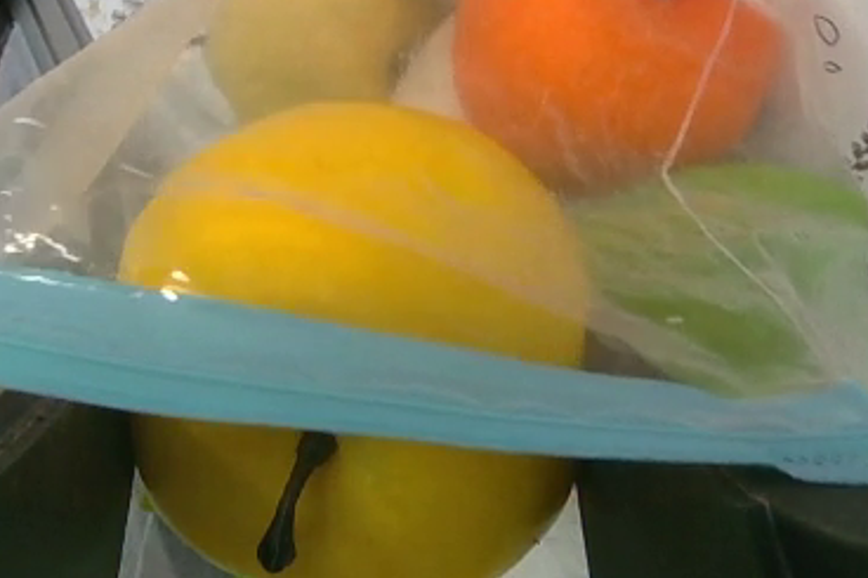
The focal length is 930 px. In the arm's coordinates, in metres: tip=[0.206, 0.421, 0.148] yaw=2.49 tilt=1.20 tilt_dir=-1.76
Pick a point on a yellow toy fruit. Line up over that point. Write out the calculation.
Yellow toy fruit: at (347, 258)
Spot straight below the gripper: (362, 339)
Error right in the image ≈ 0.027 m
Error up in the image ≈ 0.011 m
Image right, in the arm's axes = (cos(yaw), sin(yaw)) = (cos(2.49), sin(2.49)) = (-0.795, 0.606)
Image up, in the arm's axes = (-sin(yaw), cos(yaw)) = (-0.606, -0.795)
Move = error right × image right + error up × image up = 0.027 × (-0.795, 0.606) + 0.011 × (-0.606, -0.795) = (-0.028, 0.008) m
New position = tip + move = (0.206, 0.421) + (-0.028, 0.008) = (0.178, 0.429) m
Length of the move = √((-0.028)² + 0.008²) = 0.029 m
Already lined up (within 0.02 m)? 0.029 ≥ 0.02, so no
